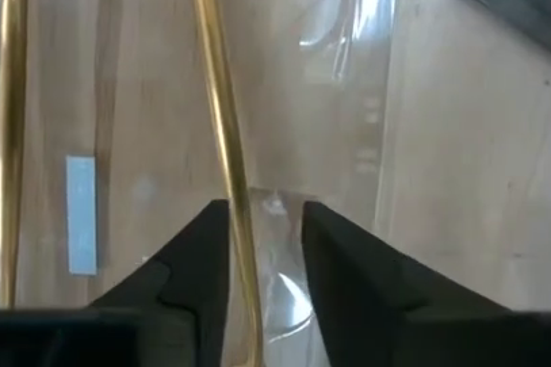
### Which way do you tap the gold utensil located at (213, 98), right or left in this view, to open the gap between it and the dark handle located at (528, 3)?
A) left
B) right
A

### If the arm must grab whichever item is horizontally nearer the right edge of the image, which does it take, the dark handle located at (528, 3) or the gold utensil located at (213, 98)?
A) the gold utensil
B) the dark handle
B

